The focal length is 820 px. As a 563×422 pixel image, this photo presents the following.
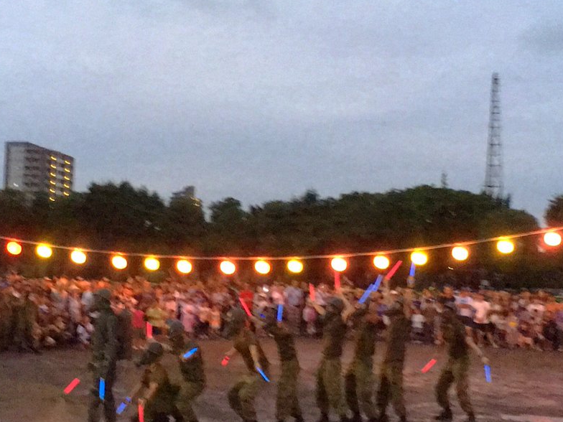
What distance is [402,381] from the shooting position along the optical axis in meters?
10.9

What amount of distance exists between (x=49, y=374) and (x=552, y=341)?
14863 millimetres

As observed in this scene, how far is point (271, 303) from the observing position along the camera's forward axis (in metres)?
26.1

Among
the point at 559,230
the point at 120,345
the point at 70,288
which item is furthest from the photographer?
the point at 70,288

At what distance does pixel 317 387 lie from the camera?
10876 millimetres

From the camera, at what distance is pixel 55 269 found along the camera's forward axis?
38908 millimetres

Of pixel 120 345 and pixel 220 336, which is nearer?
pixel 120 345

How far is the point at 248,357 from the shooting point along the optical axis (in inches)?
408

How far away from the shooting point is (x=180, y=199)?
154ft

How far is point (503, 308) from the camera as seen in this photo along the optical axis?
2417 cm

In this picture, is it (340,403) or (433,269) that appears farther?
(433,269)

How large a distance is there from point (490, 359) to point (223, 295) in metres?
9.11

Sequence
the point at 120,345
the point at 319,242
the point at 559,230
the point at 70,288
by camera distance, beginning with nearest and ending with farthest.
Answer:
the point at 120,345
the point at 559,230
the point at 70,288
the point at 319,242

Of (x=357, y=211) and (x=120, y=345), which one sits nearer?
(x=120, y=345)

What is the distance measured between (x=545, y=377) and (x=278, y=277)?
871 inches

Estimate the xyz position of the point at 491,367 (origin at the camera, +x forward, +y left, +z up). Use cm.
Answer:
(1867, -475, -355)

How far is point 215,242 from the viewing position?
134 ft

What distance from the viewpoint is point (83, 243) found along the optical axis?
40.8m

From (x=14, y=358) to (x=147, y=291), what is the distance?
6.23m

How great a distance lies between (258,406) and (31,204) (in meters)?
50.5

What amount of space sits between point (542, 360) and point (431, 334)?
4759 mm

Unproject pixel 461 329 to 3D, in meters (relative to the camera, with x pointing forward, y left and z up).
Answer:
(11.25, -2.46, -1.62)

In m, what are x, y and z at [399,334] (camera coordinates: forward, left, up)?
(10.97, -1.58, -1.64)
